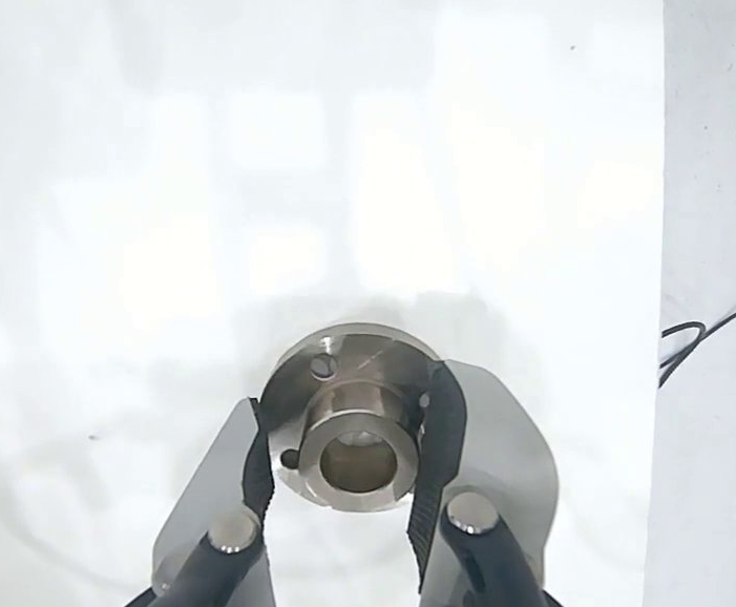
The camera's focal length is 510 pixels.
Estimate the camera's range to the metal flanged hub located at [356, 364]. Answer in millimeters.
About 114 mm.
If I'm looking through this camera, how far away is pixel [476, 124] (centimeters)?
11.8 cm.
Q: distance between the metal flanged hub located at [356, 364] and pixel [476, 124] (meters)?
About 0.060 m.
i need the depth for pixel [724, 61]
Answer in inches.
Depth: 23.8 in.
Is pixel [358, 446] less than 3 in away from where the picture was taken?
no
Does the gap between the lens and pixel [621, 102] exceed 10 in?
no
